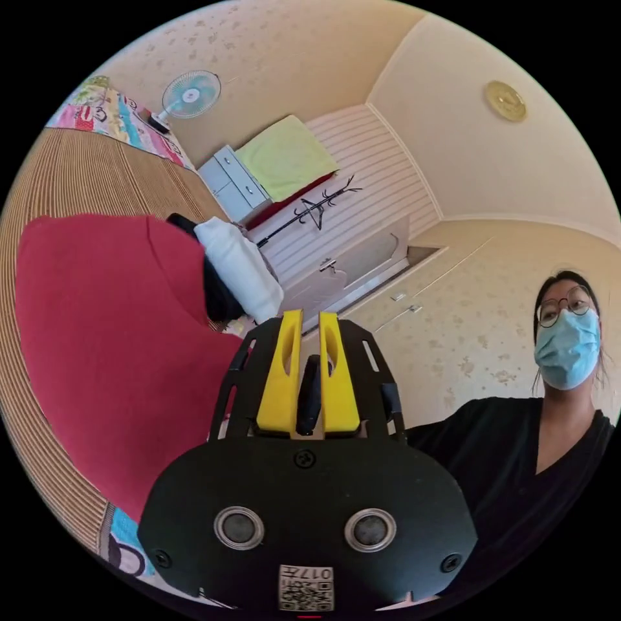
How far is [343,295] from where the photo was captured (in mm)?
2842

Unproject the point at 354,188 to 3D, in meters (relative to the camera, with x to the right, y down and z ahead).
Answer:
(0.610, -1.855, 2.233)

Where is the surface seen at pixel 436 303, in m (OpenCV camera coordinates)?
(0.939, -0.095, 1.185)

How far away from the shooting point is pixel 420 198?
2.349 metres

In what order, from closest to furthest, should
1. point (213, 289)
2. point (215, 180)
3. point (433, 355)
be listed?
point (213, 289)
point (433, 355)
point (215, 180)

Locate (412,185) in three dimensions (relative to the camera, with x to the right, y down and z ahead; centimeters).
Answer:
(163.9, -214.1, 225.8)

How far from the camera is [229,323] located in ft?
1.761

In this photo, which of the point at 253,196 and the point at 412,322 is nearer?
the point at 412,322

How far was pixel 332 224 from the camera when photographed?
242.6 centimetres

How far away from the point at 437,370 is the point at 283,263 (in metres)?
2.337

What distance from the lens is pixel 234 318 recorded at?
1.827 ft

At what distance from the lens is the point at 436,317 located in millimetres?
1097

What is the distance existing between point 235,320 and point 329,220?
2.350m

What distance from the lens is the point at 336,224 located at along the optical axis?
2.427m

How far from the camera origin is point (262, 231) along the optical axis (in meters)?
2.356

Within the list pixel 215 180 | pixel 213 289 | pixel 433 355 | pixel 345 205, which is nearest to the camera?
pixel 213 289

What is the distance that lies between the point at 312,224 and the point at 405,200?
5.226 feet

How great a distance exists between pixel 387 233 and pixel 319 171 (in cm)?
120.0

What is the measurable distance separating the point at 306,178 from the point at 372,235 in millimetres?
1107

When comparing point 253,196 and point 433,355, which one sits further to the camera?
point 253,196

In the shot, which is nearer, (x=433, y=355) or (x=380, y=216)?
(x=433, y=355)

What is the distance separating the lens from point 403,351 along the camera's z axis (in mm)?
1076

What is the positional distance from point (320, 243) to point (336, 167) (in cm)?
109.4
